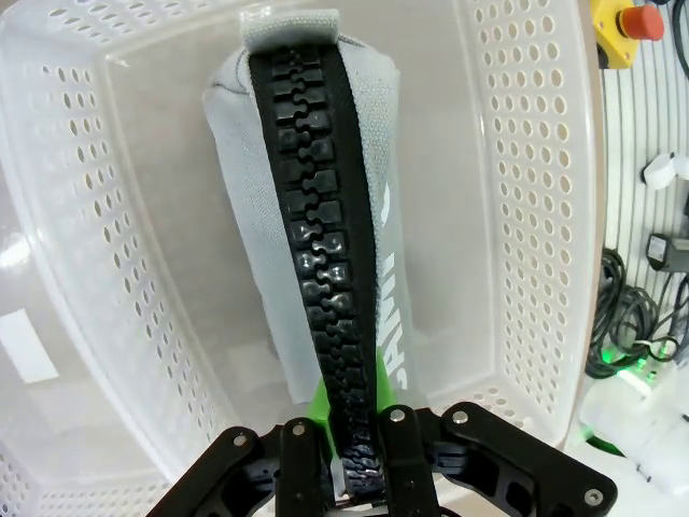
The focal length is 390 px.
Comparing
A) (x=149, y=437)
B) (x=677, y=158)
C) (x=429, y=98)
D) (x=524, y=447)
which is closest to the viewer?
(x=524, y=447)

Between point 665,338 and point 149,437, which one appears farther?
point 665,338

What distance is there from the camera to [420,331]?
9.35 inches

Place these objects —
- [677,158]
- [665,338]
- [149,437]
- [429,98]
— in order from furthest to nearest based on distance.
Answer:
[665,338] > [677,158] > [429,98] > [149,437]

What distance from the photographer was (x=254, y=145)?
0.426 feet

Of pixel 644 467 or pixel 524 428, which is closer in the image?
pixel 524 428

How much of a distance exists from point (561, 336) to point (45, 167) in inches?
9.84

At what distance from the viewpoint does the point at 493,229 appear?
0.22m

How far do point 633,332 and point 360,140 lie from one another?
57.1cm

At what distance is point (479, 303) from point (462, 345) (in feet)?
0.10

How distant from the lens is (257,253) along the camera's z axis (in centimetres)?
15.2

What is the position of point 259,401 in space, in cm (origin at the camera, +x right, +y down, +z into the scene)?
(-5.4, 8.6, 23.2)

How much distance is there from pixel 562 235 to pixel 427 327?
10.3cm

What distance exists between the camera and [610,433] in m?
0.47

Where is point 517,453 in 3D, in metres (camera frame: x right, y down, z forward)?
(0.044, 0.048, 0.085)

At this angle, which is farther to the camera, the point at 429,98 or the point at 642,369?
the point at 642,369

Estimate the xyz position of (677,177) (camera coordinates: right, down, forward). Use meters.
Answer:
(0.487, -0.129, 0.415)

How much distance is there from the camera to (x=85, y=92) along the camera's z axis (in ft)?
0.44

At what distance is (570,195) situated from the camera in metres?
0.15

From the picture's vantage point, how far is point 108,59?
142 millimetres

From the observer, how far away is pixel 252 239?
150 mm

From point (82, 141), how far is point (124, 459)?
223mm

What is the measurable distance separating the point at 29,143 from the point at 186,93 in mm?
82
